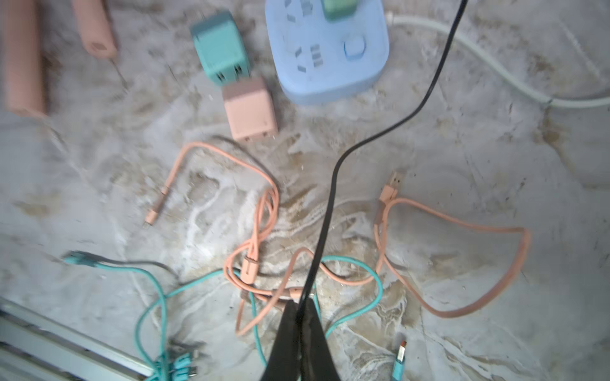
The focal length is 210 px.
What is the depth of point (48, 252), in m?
0.230
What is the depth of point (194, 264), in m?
0.216
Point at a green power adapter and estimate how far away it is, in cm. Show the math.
Pixel: (217, 38)
Opposite edges: (199, 56), (242, 41)
Size in the image = √((242 − 199)² + (56 − 41)²) = 46 px
Actual size ≈ 4.1 cm
Depth = focal length × actual size / size in the image = 210 × 4.1 / 46 = 18.7 cm
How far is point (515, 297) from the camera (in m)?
0.193
